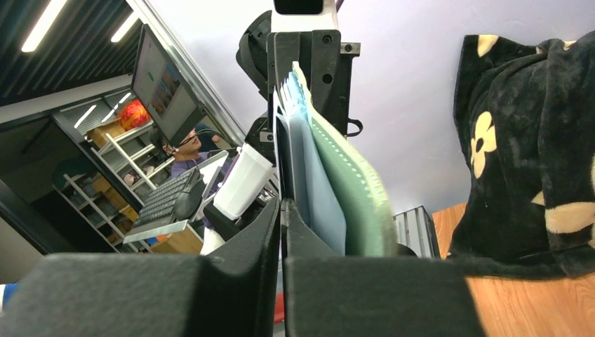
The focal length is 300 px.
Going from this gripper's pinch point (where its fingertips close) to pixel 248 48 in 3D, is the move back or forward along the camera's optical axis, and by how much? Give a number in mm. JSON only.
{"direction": "forward", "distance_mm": 178}

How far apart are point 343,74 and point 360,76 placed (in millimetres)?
426

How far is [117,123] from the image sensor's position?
413.5 cm

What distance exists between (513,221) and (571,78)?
0.211 metres

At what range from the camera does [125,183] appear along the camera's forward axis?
4058 mm

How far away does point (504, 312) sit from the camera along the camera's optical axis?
432 mm

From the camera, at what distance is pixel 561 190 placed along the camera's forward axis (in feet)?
1.267

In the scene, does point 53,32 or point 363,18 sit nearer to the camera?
point 363,18

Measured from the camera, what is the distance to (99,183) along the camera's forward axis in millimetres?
4071

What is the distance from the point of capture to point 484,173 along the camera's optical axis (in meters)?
0.493

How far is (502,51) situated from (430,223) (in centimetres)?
37.9

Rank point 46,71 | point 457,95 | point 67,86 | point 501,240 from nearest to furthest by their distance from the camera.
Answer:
point 501,240 < point 457,95 < point 46,71 < point 67,86

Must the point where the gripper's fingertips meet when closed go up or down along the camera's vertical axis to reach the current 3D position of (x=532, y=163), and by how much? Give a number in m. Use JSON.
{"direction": "up", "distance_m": 0.023}

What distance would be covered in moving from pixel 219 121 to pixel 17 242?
12.329ft

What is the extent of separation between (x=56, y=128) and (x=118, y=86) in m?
0.994

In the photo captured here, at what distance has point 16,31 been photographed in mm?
2645

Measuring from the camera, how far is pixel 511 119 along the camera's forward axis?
0.463 metres

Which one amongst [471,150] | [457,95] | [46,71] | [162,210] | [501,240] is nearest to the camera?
[501,240]

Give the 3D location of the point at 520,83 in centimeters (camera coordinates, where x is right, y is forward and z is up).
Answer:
(36.6, 48.4, 13.4)

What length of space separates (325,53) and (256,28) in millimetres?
118

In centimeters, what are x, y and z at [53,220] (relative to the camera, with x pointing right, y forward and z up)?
(-308.3, 382.0, -69.1)

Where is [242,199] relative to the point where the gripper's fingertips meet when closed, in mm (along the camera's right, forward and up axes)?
(-77, 331, -32)

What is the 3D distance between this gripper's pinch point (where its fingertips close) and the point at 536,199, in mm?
435

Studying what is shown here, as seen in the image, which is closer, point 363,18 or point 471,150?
point 471,150

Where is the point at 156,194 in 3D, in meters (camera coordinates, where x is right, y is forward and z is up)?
(-0.382, 0.832, -0.078)

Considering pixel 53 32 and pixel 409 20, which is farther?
pixel 53 32

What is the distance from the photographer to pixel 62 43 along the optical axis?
10.384 ft
